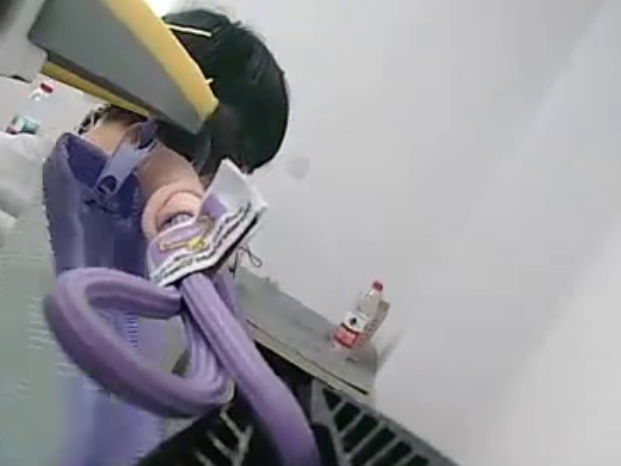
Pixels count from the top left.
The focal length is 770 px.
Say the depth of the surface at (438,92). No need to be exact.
Its depth is about 221 centimeters.
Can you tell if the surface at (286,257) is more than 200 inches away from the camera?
No.
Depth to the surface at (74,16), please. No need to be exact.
The depth is 19 centimeters.
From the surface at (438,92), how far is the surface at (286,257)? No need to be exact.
~65 centimeters
